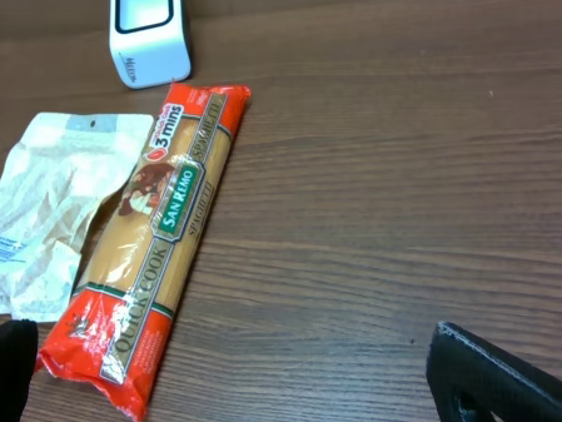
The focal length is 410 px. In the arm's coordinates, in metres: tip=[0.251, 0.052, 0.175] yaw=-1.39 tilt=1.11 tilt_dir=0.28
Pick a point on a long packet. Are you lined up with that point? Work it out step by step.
Long packet: pixel (105, 341)
Going straight down, the gripper lands: below the image
Error right in the image ≈ -0.113 m
Error up in the image ≈ 0.057 m
Image right, in the arm's axes = (cos(yaw), sin(yaw)) = (cos(-1.39), sin(-1.39)) = (0.180, -0.984)
Image up, in the arm's axes = (-sin(yaw), cos(yaw)) = (0.984, 0.180)
Move = error right × image right + error up × image up = -0.113 × (0.180, -0.984) + 0.057 × (0.984, 0.180) = (0.036, 0.121) m
Goal = tip + move = (0.251, 0.052) + (0.036, 0.121) = (0.287, 0.173) m
Length of the move = √(0.036² + 0.121²) = 0.126 m
Lined up (within 0.02 m)? 0.126 ≥ 0.02, so no
